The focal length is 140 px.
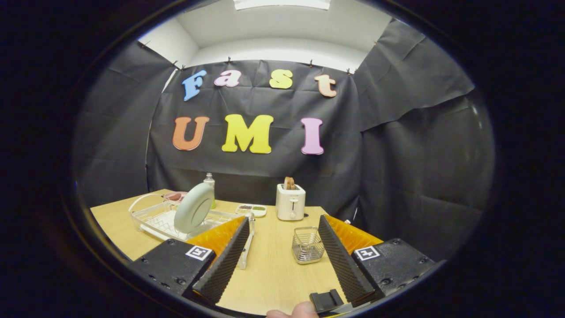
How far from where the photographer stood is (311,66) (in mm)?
962

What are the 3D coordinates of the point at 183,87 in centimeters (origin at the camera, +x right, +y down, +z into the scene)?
(-90.5, -76.2, 81.0)

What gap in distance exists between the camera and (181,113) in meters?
0.821

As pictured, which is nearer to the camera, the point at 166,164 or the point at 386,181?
the point at 386,181

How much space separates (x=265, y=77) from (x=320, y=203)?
116.9 cm

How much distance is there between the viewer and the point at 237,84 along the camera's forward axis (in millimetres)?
883

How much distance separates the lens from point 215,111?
874 millimetres

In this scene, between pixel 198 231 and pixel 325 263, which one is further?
pixel 198 231

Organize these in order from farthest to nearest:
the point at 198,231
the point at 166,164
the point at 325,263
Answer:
the point at 166,164
the point at 198,231
the point at 325,263

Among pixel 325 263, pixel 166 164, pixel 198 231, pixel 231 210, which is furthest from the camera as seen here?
pixel 166 164

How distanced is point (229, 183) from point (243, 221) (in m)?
0.833

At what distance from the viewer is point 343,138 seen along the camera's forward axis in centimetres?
99.1

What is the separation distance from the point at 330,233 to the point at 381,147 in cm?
86.2

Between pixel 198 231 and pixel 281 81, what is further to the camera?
pixel 281 81

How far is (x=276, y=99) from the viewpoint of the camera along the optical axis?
3.083 feet

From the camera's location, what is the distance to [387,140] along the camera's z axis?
0.677 metres

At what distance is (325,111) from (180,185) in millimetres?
1257

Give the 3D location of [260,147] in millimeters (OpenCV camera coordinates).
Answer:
(-176, -118, 932)

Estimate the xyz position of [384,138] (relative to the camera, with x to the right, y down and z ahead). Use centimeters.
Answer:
(59.8, -17.4, 71.0)

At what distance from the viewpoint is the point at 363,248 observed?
0.064 meters

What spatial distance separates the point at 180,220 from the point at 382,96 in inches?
45.99

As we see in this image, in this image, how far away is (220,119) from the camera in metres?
0.888

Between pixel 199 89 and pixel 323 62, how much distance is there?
3.695ft
